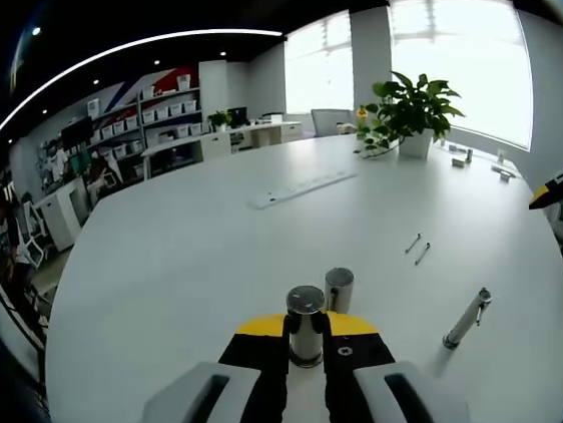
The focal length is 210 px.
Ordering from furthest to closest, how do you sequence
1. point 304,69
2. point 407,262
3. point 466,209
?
point 304,69
point 466,209
point 407,262

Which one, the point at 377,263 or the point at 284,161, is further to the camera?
the point at 284,161

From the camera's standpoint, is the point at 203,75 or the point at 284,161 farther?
the point at 203,75

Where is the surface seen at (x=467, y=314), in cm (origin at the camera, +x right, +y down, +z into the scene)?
(13.8, 7.6, 9.8)

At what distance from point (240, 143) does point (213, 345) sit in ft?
14.160

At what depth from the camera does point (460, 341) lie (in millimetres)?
110

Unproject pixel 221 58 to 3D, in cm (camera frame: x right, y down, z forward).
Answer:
(-165.5, -398.4, 432.1)

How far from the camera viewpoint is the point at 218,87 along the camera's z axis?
4.504 meters

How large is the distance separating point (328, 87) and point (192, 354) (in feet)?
11.902

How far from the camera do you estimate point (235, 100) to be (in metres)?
4.868

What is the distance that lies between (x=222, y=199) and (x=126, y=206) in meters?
0.324

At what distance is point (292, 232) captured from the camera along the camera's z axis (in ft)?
1.013

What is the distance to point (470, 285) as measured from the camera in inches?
6.37

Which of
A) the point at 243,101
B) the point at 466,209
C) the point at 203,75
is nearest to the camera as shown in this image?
the point at 466,209

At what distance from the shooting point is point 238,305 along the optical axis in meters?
0.195

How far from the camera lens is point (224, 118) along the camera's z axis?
2.921 metres

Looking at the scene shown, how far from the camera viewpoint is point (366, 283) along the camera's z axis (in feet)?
0.668

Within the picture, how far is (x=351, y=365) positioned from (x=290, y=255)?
20.6 centimetres

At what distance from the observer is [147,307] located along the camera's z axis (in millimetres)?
190

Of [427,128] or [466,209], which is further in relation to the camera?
[427,128]

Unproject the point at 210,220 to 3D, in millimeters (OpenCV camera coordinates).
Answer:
(-127, 14, 365)

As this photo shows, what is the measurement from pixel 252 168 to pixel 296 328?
0.591 metres

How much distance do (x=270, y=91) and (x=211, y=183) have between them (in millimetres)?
4486
